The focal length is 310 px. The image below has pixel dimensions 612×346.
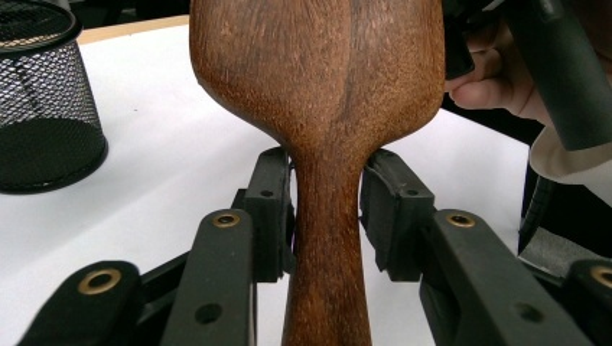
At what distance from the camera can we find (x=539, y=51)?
0.14 meters

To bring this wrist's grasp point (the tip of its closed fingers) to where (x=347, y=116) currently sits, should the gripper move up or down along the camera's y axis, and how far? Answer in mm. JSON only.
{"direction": "up", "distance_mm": 24}

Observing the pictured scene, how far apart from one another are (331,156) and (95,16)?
117.0 centimetres

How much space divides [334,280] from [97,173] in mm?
225

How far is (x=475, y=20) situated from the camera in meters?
0.17

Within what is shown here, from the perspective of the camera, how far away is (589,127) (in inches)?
5.42

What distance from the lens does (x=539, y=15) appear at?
0.14 m

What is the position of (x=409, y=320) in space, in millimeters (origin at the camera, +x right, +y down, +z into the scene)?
(65, 93, 196)

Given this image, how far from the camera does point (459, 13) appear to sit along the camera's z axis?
158mm

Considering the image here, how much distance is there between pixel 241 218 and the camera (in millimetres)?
71

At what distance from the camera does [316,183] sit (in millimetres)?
87

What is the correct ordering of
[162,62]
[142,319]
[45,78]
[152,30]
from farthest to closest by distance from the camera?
[152,30]
[162,62]
[45,78]
[142,319]

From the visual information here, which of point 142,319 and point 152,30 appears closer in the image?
point 142,319

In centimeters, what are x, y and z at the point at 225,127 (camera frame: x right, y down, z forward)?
(-7.8, -4.5, 30.6)

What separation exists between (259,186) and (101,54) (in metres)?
0.39

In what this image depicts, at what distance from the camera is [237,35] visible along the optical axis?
88mm

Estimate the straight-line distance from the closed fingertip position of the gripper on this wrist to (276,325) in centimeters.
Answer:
10.6

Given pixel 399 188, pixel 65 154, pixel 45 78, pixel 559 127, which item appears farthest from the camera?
pixel 65 154

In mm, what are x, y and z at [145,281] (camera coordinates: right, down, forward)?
(-31, 21, 61)

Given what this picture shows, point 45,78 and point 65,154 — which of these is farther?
point 65,154

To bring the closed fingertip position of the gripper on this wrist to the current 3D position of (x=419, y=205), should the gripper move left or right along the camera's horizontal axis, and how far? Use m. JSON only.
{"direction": "right", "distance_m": 0.017}

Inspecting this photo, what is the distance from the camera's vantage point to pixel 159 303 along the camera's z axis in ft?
0.20

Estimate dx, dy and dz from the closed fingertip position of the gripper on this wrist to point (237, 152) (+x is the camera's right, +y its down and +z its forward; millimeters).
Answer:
(-72, -27, 170)

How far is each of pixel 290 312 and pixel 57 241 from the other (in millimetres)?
183

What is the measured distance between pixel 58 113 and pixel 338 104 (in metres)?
0.19

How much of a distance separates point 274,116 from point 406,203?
4.4 centimetres

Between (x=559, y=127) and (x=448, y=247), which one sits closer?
(x=448, y=247)
